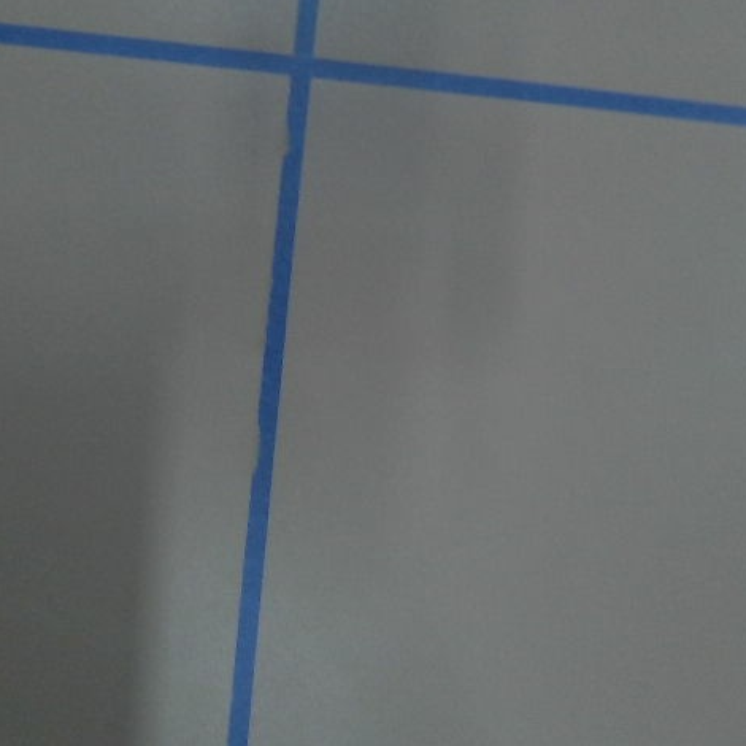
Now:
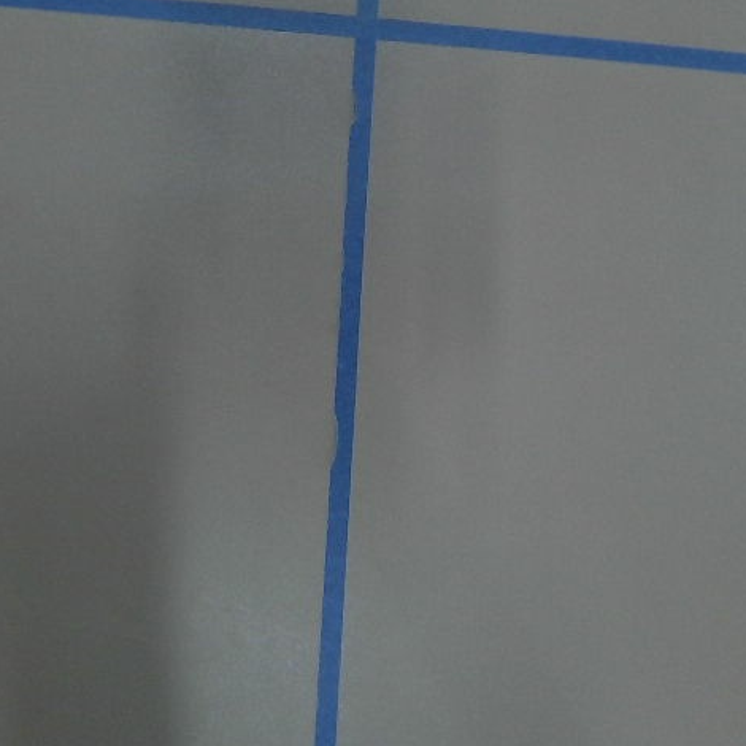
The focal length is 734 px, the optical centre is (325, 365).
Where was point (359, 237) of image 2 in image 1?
[288, 260]
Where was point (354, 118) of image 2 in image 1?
[287, 149]
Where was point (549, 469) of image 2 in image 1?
[461, 484]
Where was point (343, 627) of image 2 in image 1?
[259, 626]
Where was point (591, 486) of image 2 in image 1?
[501, 502]
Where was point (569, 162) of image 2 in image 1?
[489, 196]
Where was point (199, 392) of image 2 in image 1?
[132, 400]
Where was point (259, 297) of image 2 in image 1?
[192, 313]
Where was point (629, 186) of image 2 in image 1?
[546, 220]
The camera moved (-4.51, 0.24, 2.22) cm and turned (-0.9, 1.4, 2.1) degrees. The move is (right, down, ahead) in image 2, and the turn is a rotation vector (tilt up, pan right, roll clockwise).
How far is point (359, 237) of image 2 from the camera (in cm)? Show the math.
Same point in image 1: (288, 260)
Lens distortion: small
Without the rotation = (288, 260) rotated by (0.9, -1.4, -2.1) degrees = (266, 250)
Shift in x = 266 - 359 = -93 px
Pixels from centre = 266 - 325 = -59 px
Depth = (focal length * move right - pixels from centre * move ahead) / shift = (734 * (-4.51) - (-59) * 2.22) / (-93) = (-3310.34 - (-130.98)) / (-93) = -3179.36 / (-93) = 34.2 cm
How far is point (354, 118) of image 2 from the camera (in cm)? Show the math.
Same point in image 1: (287, 149)
Lens distortion: small
Without the rotation = (287, 149) rotated by (0.9, -1.4, -2.1) degrees = (261, 138)
Shift in x = 261 - 354 = -93 px
Pixels from centre = 261 - 325 = -64 px
Depth = (focal length * move right - pixels from centre * move ahead) / shift = (734 * (-4.51) - (-64) * 2.22) / (-93) = (-3310.34 - (-142.08)) / (-93) = -3168.26 / (-93) = 34.1 cm
